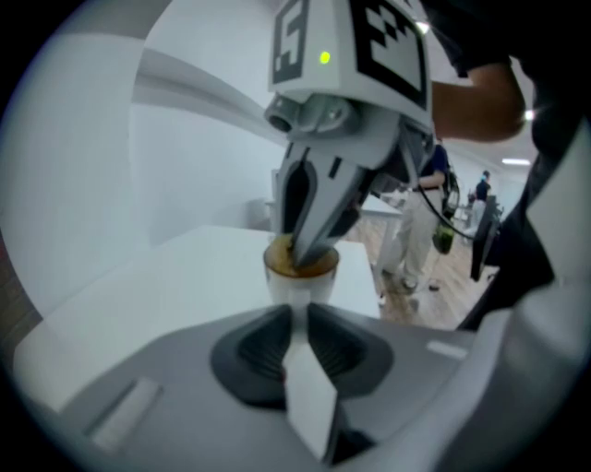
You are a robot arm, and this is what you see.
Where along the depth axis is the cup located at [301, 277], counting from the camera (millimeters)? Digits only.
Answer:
102
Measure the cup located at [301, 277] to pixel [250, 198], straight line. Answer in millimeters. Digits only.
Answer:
1082
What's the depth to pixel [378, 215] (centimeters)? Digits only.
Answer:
81
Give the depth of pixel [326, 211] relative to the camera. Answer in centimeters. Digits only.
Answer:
10
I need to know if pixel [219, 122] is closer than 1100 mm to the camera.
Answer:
Yes
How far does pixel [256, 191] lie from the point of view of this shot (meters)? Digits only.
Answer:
1.12
